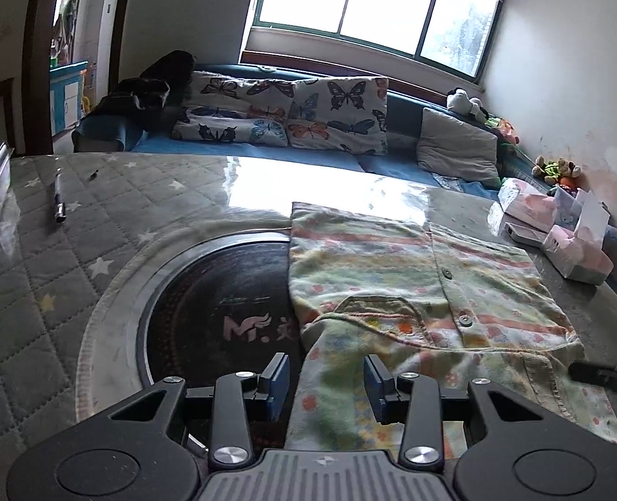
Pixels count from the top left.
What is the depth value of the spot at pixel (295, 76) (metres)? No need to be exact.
1.70 metres.
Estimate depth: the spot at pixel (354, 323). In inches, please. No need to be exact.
9 inches.
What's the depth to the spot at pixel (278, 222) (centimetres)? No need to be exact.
36 centimetres.
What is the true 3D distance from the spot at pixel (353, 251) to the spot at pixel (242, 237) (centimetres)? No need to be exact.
11 centimetres.
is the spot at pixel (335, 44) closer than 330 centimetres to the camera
Yes.
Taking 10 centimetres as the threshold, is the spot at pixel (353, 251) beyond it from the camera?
Yes.
